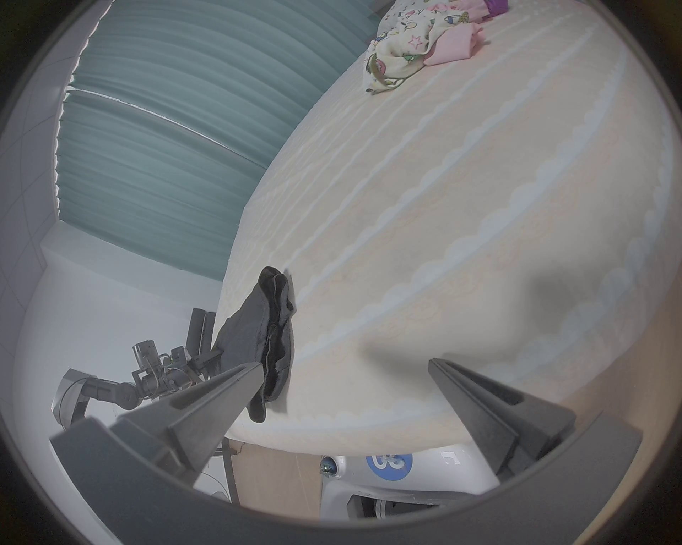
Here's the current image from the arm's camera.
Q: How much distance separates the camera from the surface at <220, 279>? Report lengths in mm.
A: Approx. 2211 mm
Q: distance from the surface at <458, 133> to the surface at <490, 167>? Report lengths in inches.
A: Approx. 2.4 in
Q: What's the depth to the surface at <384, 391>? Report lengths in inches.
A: Approx. 4.6 in
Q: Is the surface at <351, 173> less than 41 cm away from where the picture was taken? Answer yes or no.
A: Yes
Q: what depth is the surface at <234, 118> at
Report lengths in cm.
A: Approx. 102.4 cm
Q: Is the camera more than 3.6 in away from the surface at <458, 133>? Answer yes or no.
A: Yes
